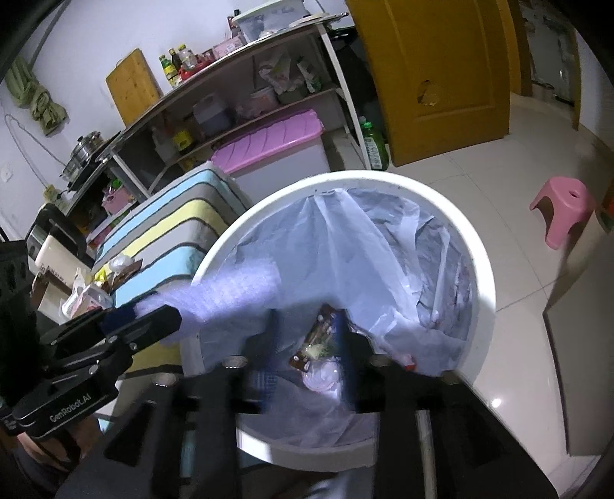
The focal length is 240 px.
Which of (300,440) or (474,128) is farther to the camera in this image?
(474,128)

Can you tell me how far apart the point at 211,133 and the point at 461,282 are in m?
1.255

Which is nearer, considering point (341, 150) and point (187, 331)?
point (187, 331)

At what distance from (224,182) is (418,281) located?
38.5cm

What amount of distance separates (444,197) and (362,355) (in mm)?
140

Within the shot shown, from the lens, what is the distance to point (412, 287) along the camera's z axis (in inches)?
9.52

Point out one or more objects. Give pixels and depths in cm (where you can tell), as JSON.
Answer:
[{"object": "white bin", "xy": [483, 269], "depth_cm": 11.4}, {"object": "pink stool", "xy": [564, 211]}, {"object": "yellowish wrapper", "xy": [316, 337], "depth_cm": 27.3}]

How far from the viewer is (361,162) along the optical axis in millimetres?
1084

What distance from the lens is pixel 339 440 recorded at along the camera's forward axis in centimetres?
10.5

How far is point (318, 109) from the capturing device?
1083 mm

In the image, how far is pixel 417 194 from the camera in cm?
17.2

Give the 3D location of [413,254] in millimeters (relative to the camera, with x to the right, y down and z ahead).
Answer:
(104, -3, 209)

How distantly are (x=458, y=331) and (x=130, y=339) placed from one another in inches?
8.15

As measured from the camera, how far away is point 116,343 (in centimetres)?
9.2

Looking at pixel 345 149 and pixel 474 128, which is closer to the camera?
pixel 474 128

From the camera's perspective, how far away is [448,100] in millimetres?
722

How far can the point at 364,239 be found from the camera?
0.248 meters

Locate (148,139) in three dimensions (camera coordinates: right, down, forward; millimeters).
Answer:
(-879, -667, 988)
